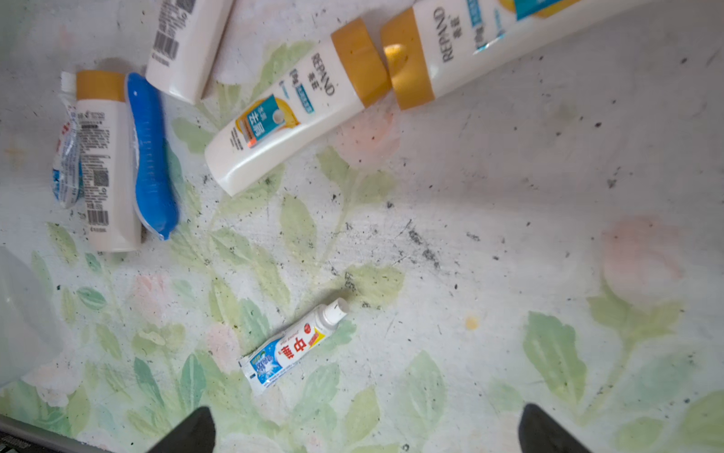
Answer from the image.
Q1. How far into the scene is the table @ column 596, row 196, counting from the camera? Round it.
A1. ~16 cm

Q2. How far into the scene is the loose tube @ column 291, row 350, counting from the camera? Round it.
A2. ~20 cm

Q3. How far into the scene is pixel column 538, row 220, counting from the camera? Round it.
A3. ~17 cm

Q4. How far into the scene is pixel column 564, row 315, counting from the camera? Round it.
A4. ~17 cm

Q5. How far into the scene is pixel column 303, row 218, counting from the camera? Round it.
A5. ~21 cm

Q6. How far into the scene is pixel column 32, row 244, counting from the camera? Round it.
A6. ~29 cm

